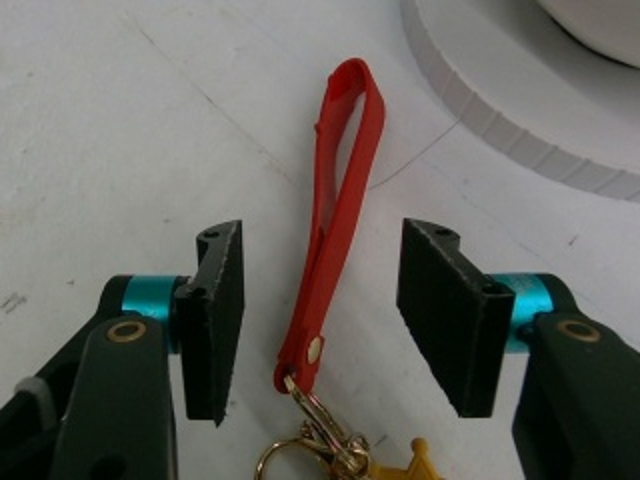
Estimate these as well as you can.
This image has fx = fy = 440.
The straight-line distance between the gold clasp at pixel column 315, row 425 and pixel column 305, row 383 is 0.013 meters.
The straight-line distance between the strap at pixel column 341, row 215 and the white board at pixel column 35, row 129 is 0.124 meters.
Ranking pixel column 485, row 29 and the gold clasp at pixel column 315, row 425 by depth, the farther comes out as pixel column 485, row 29.
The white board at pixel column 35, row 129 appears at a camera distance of 0.157 meters.
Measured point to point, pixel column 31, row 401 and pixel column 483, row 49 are 0.164 meters apart.
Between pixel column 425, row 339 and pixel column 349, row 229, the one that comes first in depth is pixel column 425, row 339.
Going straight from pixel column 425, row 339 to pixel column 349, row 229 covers 0.051 meters.
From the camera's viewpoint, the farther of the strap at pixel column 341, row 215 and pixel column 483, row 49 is pixel column 483, row 49.
